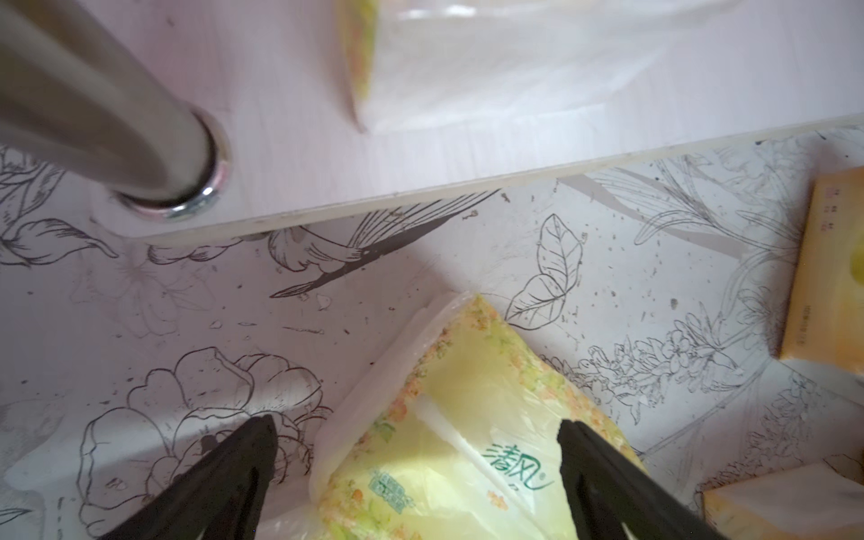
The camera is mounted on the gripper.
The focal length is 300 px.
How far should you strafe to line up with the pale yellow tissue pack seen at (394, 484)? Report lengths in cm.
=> 0.9 centimetres left.
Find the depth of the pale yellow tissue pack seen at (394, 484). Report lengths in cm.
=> 10.9 centimetres.
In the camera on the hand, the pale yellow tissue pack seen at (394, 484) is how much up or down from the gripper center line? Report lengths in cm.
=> 2.7 centimetres down.
